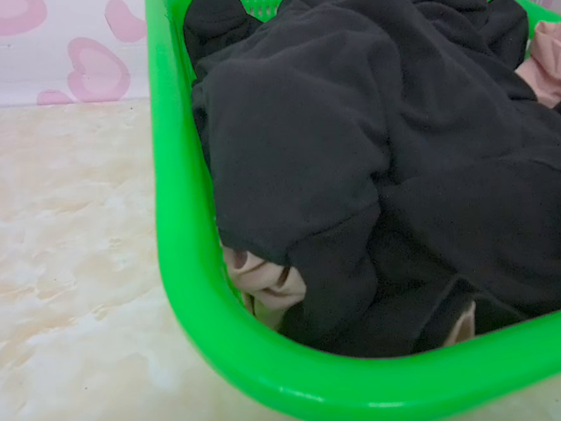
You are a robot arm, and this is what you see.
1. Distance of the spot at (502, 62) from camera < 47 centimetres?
Yes.
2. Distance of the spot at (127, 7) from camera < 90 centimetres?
Yes.
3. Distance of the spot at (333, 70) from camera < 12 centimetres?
No.
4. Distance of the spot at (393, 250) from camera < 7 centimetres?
No.
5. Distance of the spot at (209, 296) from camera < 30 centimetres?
Yes.
